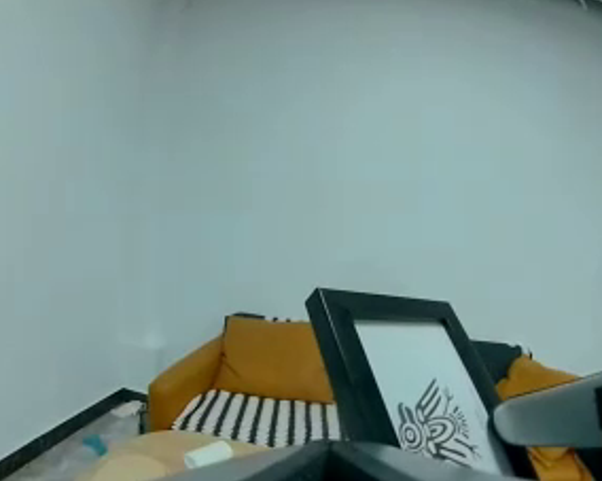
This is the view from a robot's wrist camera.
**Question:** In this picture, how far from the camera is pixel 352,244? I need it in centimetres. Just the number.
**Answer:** 155.2

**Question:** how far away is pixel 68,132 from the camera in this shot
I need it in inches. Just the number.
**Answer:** 51.3

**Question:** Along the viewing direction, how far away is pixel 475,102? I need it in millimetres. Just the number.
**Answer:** 1500

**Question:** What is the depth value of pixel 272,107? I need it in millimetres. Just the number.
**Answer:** 1672

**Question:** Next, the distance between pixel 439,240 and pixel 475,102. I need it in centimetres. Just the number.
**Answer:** 76.6

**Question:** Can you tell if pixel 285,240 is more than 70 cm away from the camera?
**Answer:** yes

